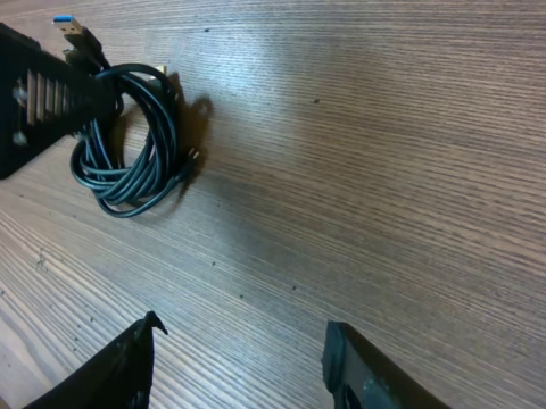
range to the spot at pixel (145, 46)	30.8 cm.
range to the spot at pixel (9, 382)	40.2 cm.
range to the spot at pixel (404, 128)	21.0 cm.
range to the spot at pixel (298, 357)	23.6 cm.
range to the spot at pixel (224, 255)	26.4 cm.
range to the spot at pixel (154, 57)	30.2 cm.
